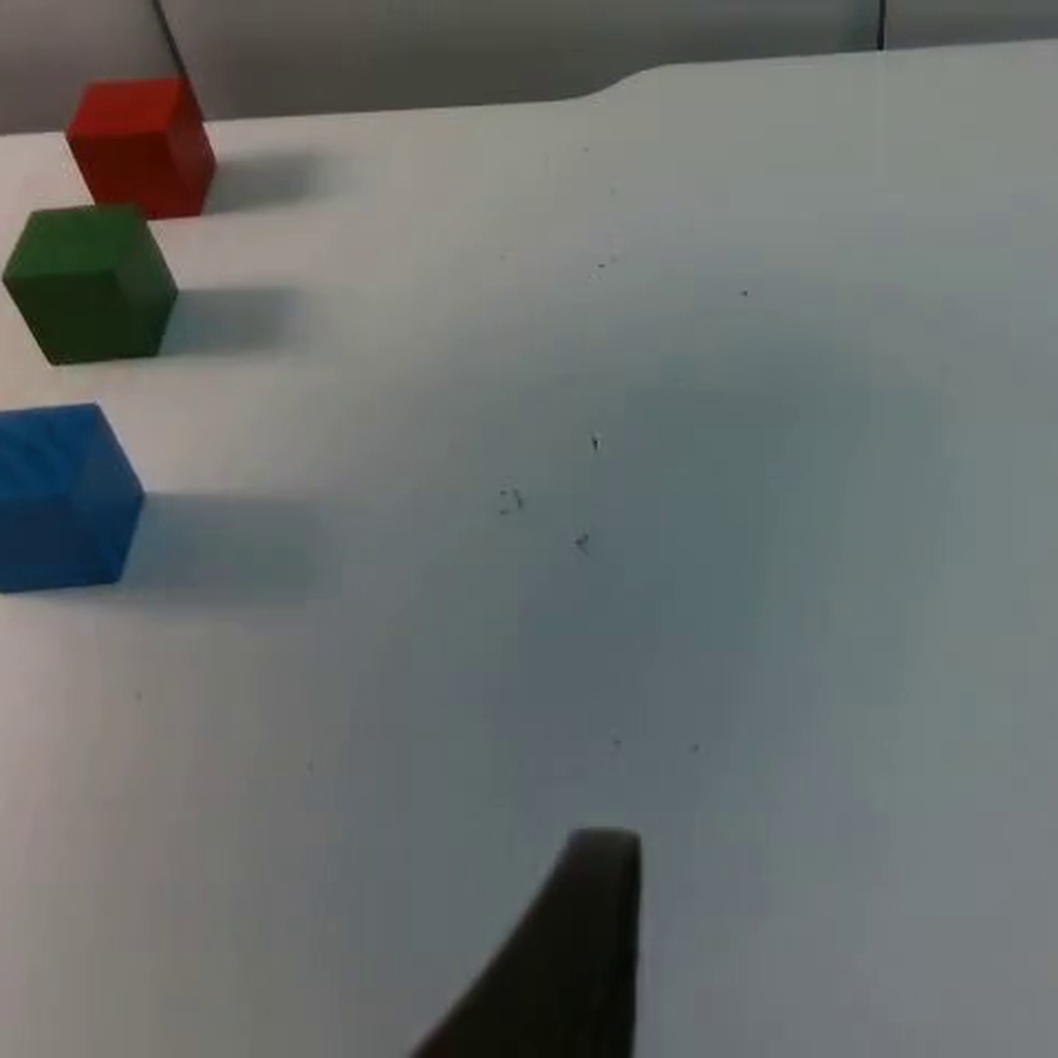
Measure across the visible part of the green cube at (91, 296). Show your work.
True size: about 6.7 cm
Edges: (82, 208), (98, 359)
Apparent size = sqrt((98 - 82)^2 + (359 - 208)^2) = 152 px
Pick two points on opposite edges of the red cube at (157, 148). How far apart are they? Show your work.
True size: about 6.6 cm
Edges: (74, 154), (211, 145)
Apparent size = sqrt((211 - 74)^2 + (154 - 145)^2) = 137 px
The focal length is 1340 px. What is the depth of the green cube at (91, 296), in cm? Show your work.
Distance from the camera = focal length * true size / apparent size = 1340 * 6.7 / 152 = 59.1 cm
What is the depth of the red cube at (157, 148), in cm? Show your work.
Distance from the camera = focal length * true size / apparent size = 1340 * 6.6 / 137 = 64.6 cm
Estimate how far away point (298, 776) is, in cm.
46.0
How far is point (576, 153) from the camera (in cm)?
69.9
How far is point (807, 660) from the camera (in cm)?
47.7
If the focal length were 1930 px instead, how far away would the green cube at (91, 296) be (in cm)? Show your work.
Distance from the camera = focal length * true size / apparent size = 1930 * 6.7 / 152 = 85.1 cm
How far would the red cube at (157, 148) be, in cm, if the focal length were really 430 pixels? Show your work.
Distance from the camera = focal length * true size / apparent size = 430 * 6.6 / 137 = 20.7 cm
